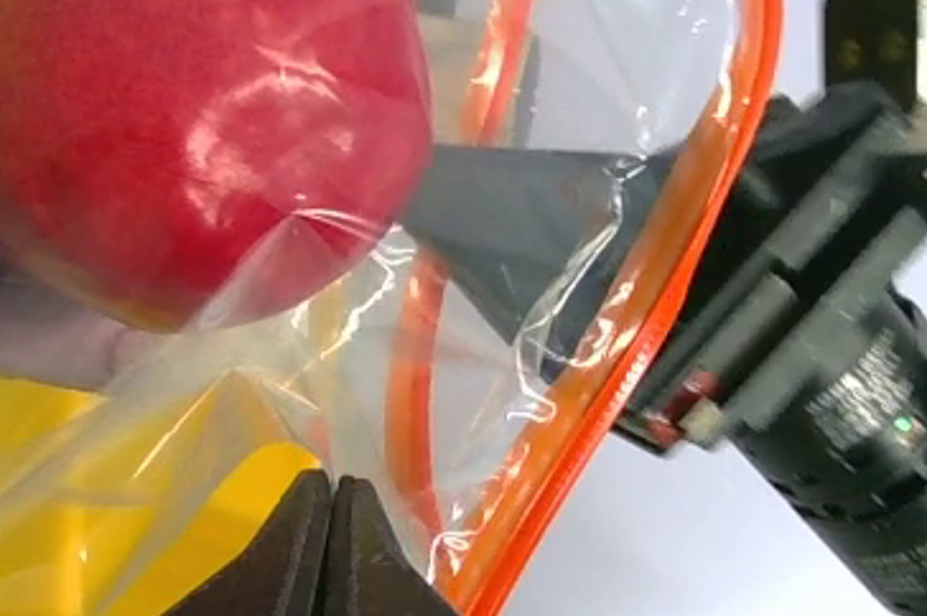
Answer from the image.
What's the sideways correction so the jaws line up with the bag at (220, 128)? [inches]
0.6 in to the left, roughly.
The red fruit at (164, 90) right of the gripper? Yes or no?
no
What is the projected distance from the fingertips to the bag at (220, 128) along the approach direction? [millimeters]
24 mm in the pointing direction.
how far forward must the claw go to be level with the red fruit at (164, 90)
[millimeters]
Roughly 25 mm.
